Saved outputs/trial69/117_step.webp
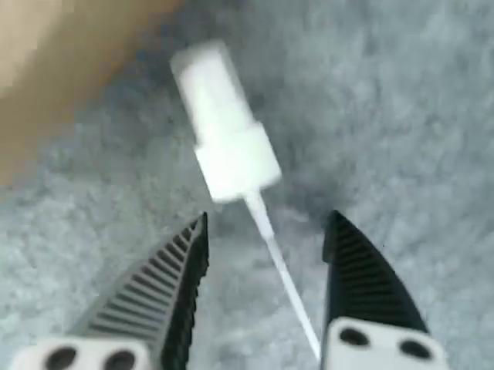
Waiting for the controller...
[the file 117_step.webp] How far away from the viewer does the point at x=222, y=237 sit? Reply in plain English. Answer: Its depth is about 14.0 centimetres.
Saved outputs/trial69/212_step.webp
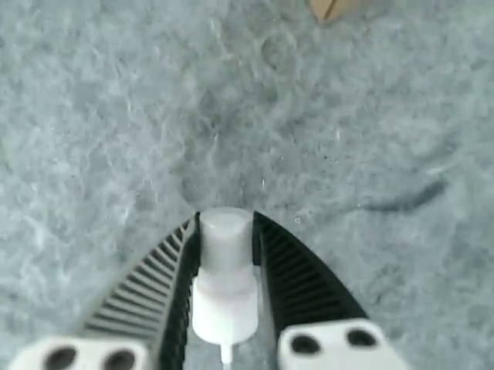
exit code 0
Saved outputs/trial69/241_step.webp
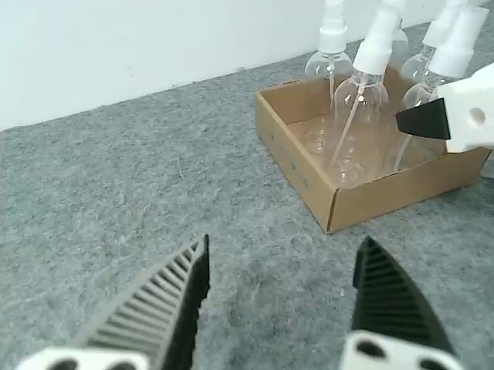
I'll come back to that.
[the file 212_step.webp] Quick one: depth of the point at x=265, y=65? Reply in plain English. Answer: The camera is 16.2 centimetres from the point at x=265, y=65.
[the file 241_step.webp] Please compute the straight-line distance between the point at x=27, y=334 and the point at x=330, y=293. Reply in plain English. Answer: Close to 19.7 centimetres.
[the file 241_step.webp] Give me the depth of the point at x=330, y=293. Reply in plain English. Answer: The camera is 22.8 centimetres from the point at x=330, y=293.
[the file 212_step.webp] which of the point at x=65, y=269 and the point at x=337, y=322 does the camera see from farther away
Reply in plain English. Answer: the point at x=65, y=269
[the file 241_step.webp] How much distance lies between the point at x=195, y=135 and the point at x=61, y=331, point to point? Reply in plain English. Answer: Best guess: 19.9 centimetres.
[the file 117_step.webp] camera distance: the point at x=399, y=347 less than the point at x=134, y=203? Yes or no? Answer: yes
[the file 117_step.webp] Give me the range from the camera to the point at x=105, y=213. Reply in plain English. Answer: About 14.2 centimetres.
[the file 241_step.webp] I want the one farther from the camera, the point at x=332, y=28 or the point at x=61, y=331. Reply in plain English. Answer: The point at x=332, y=28 sits farther back.
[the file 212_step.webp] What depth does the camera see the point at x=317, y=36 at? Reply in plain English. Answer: Around 16.1 centimetres.
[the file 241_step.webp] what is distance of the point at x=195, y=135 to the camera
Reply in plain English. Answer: 34.4 centimetres.
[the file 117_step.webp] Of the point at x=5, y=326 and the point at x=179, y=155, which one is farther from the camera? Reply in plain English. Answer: Looks like the point at x=5, y=326.
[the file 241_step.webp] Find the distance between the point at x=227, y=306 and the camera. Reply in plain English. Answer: Maybe 22.5 centimetres.
